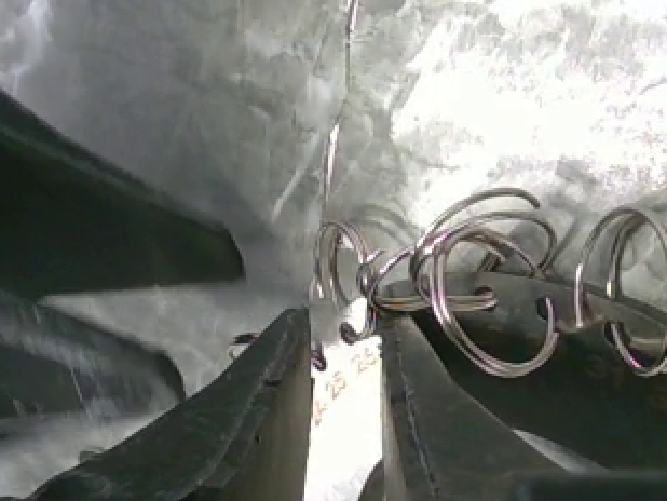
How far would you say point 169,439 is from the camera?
9.1 centimetres

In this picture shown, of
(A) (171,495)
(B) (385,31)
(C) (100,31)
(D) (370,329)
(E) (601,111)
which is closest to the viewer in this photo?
(A) (171,495)

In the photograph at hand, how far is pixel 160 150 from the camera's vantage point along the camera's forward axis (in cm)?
20.2

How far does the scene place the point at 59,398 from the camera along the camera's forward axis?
0.517ft

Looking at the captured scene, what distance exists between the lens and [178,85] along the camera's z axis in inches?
7.53

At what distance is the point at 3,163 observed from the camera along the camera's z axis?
0.574 feet

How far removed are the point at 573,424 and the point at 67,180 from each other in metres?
0.109

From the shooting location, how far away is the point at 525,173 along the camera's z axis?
0.131m

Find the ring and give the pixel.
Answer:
(355,318)

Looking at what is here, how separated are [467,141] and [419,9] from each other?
0.023m

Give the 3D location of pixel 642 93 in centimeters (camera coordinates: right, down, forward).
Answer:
(4.2, -2.1, 11.4)

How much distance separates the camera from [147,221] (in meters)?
0.178

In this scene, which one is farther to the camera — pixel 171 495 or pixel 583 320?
pixel 583 320

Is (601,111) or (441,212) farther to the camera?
(441,212)

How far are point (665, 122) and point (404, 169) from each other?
4.9cm

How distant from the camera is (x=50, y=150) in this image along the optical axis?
0.172m

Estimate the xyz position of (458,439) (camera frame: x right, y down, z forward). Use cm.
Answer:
(1.3, 2.0, 8.9)
